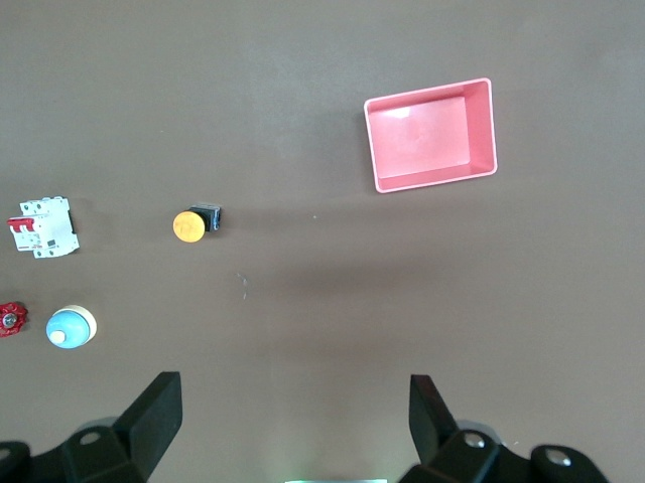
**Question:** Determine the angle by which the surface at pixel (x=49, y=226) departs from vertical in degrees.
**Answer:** 13

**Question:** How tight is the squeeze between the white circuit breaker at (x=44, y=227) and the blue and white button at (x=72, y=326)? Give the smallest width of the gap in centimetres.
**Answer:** 8

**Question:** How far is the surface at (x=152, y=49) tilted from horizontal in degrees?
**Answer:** 0

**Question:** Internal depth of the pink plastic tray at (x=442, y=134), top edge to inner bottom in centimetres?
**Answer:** 7

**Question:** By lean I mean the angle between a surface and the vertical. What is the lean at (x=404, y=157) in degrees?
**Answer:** 89

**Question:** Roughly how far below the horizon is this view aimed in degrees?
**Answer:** 76

